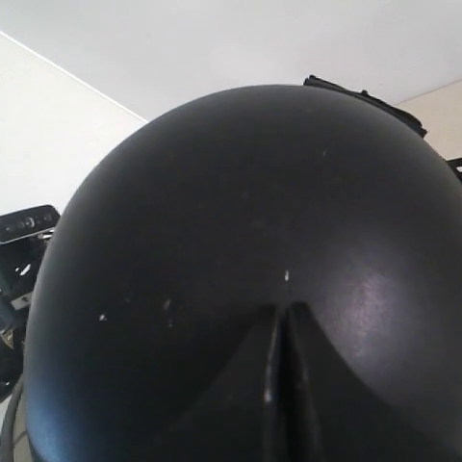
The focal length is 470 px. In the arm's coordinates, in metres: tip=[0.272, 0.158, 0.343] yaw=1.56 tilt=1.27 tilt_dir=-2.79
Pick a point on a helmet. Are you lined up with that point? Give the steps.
Helmet: at (269, 283)
Where the gripper would land if lowered vertically: (281, 337)
Gap right in the image ~ 0.012 m (measured parallel to the ground, though from here the point appears left of the landing spot)
Gap up in the image ~ 0.004 m
Image right, in the arm's axes = (cos(yaw), sin(yaw)) = (cos(1.56), sin(1.56)) = (0.011, 1.000)
Image up, in the arm's axes = (-sin(yaw), cos(yaw)) = (-1.000, 0.011)
Move = gap right * image right + gap up * image up = 0.012 * (0.011, 1.000) + 0.004 * (-1.000, 0.011) = (-0.004, 0.012) m
Target = tip + move = (0.272, 0.158) + (-0.004, 0.012) = (0.268, 0.170) m
Length of the move = sqrt((-0.004)**2 + 0.012**2) = 0.013 m
Lined up (within 0.02 m)? 0.013 < 0.02, so yes
